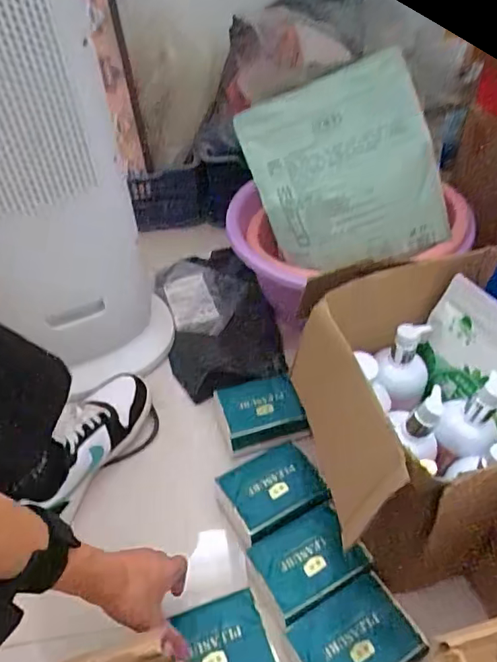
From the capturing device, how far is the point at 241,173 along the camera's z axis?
90.8 centimetres

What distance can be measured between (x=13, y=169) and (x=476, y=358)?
0.57 meters

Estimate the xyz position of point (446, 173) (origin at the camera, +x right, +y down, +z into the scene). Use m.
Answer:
(0.329, -0.261, 0.871)

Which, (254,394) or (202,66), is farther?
(202,66)

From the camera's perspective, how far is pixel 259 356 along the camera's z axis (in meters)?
0.77

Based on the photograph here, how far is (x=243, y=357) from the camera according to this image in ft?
2.57

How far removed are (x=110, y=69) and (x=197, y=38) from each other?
18.4 cm

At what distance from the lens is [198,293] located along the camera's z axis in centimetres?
92.6

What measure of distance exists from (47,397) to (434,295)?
0.46 m

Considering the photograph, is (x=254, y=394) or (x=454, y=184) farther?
(x=454, y=184)

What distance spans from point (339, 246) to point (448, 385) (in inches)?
8.93

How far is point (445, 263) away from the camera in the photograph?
593 millimetres

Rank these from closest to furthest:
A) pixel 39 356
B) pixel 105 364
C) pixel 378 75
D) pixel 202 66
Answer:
pixel 39 356 → pixel 378 75 → pixel 105 364 → pixel 202 66

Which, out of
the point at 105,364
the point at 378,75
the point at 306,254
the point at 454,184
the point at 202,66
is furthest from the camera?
the point at 202,66

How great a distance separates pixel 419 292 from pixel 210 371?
0.33 meters

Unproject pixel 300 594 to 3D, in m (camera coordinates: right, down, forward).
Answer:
(0.054, 0.273, 0.543)

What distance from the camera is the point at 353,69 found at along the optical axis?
0.63 meters

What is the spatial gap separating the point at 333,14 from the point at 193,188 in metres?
0.37

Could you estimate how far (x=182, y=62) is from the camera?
112.0 cm

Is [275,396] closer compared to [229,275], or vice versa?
[275,396]

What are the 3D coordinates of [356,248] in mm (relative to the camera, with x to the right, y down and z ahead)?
(145, -111, 703)

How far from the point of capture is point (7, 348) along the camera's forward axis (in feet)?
1.56

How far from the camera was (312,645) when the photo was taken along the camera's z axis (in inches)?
19.92
